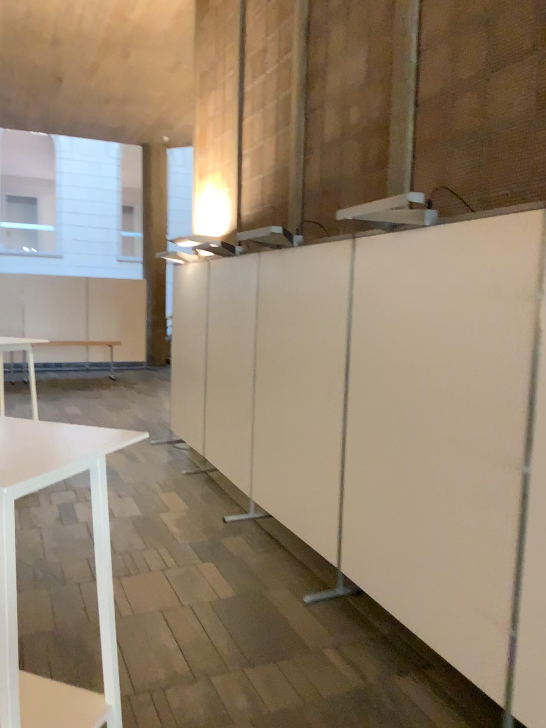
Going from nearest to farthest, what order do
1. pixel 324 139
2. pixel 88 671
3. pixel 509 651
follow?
pixel 509 651 → pixel 88 671 → pixel 324 139

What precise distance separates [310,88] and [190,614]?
3333mm

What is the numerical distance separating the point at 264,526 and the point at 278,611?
47.1 inches

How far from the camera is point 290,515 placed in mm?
3885

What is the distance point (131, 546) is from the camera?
3.85m

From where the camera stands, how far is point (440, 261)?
2.50 metres

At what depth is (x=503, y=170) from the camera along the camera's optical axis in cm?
251

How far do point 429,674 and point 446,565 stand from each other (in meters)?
0.53

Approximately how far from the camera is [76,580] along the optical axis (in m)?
3.37

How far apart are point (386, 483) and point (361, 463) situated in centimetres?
23

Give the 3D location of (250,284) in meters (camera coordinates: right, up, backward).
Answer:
(-0.16, 0.52, -4.36)

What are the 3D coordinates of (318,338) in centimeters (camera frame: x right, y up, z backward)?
(27, 10, -348)

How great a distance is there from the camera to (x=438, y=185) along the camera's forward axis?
9.48 feet

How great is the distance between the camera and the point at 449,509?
2.46 meters

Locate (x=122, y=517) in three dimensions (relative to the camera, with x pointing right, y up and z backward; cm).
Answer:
(-106, -114, -427)

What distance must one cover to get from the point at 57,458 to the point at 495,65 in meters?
2.33

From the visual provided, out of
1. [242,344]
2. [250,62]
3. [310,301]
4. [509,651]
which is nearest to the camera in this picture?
[509,651]

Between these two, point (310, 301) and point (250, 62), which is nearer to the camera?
point (310, 301)

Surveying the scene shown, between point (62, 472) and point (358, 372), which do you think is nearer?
point (62, 472)

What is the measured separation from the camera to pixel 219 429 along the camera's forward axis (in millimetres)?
4930

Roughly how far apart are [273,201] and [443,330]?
2459mm

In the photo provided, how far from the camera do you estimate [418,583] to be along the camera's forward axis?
2656 mm

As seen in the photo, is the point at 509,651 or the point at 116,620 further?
the point at 116,620
